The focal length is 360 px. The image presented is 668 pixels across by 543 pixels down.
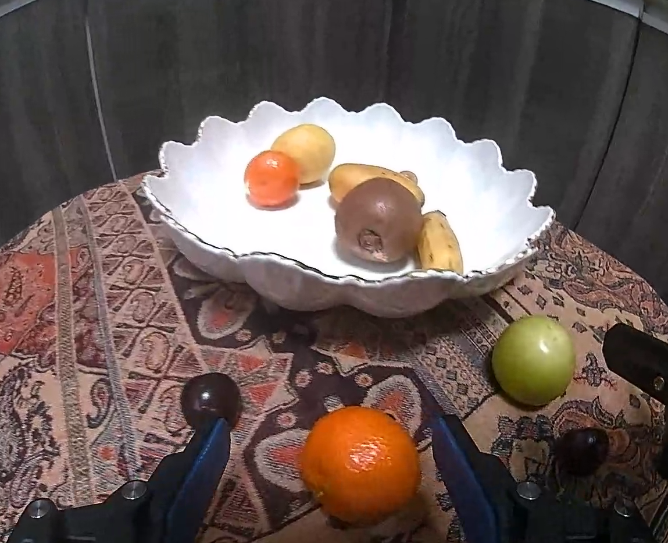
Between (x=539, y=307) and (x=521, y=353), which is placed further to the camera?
(x=539, y=307)

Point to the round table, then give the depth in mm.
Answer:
(43, 339), 178 mm

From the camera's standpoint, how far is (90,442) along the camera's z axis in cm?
13.2

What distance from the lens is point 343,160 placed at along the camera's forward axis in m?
0.34

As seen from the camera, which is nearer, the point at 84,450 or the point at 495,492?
the point at 495,492

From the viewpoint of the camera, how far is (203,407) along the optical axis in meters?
0.14

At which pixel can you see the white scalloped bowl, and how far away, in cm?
[218, 256], 16.2 cm

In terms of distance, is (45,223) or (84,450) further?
(45,223)

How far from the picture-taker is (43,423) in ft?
0.44

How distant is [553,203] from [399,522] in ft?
1.33

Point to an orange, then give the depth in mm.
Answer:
(361, 464), 106 mm

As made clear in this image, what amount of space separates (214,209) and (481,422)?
230 millimetres

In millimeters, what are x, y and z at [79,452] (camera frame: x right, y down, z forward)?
(-126, 83, 126)

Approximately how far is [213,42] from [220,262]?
0.38 meters

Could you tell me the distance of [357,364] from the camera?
0.19 meters

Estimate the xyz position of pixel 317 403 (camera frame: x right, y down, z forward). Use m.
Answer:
(-0.008, 0.063, 0.164)

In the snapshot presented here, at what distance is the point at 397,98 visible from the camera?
0.55 meters

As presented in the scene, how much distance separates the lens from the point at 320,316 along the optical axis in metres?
0.21

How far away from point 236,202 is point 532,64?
0.38 m

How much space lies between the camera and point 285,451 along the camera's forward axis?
0.474ft
